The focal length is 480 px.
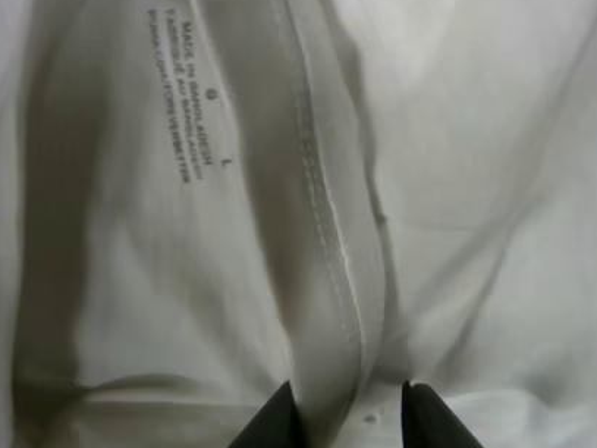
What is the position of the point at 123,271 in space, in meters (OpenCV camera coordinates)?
(-0.035, 0.010, 0.103)

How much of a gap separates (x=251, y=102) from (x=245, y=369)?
0.184 ft

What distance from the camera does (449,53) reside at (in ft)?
0.24

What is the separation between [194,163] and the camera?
0.293 ft

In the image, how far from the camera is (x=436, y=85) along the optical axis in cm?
7.7

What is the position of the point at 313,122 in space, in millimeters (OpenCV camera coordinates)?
(3, -17, 82)

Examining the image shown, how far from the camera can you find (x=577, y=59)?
0.07 meters

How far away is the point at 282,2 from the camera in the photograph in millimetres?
76

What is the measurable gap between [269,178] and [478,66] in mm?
40

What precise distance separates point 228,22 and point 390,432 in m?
0.09

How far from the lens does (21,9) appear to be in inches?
3.38

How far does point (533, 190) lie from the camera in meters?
0.08

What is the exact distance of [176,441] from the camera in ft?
0.39

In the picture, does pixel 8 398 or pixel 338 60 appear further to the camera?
pixel 8 398

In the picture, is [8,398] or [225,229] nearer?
[225,229]

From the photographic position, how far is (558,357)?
3.46 inches

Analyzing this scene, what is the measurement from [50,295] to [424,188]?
0.268 ft

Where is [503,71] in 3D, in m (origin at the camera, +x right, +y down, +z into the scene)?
(0.033, -0.025, 0.073)

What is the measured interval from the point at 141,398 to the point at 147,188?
0.05 meters

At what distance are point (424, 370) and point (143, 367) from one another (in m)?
0.06
